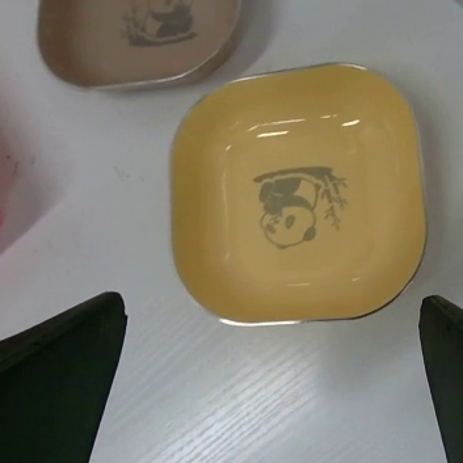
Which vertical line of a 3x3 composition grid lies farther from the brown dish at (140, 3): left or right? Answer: Right.
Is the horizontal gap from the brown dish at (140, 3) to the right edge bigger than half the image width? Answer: Yes.
